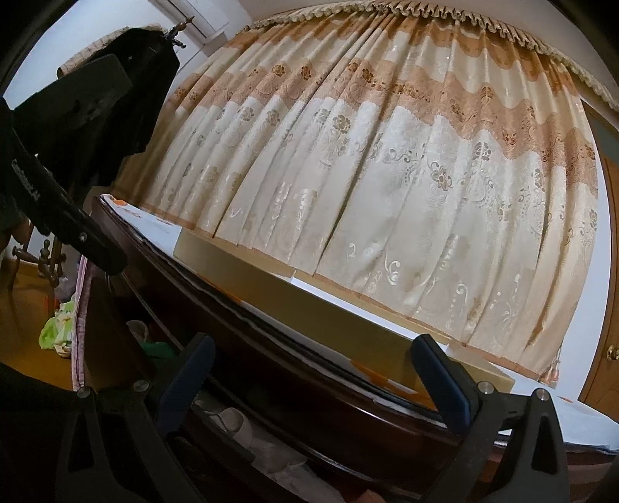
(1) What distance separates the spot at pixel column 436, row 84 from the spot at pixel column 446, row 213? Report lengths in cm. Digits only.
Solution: 62.0
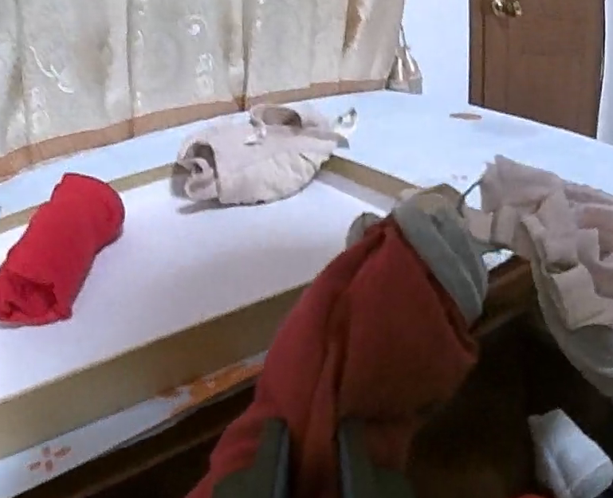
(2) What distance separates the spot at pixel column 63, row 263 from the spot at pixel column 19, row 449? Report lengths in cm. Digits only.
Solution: 12.6
